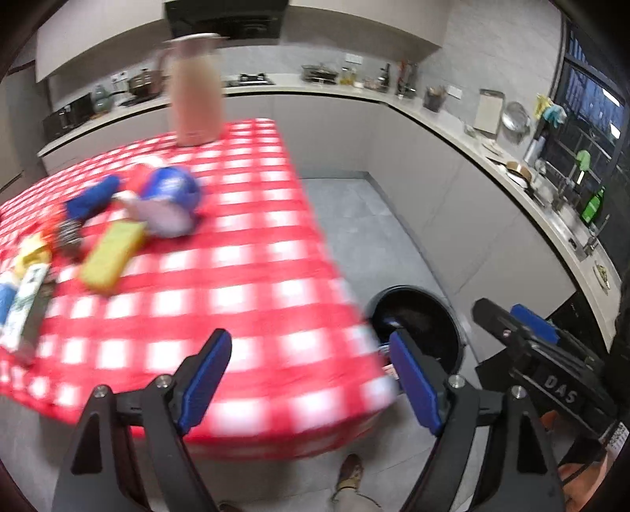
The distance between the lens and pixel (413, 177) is 1.409 metres.
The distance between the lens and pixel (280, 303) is 0.222 metres.
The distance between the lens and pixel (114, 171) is 0.368 metres.
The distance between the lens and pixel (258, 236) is 0.274 metres.
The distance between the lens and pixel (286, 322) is 0.210 metres.
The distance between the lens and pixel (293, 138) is 1.628 metres.
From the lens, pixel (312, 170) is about 1.898 metres away.
